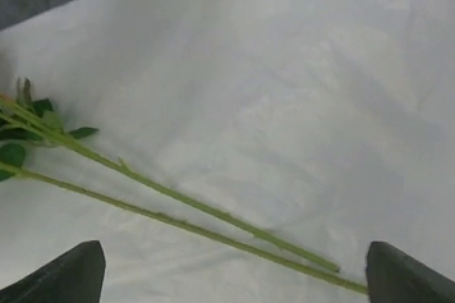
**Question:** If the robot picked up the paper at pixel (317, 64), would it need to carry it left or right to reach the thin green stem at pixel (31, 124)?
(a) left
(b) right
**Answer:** a

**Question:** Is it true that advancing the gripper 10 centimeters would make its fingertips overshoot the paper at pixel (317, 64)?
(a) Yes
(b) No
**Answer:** b

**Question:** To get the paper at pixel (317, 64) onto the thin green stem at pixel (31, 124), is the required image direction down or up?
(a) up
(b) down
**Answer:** b

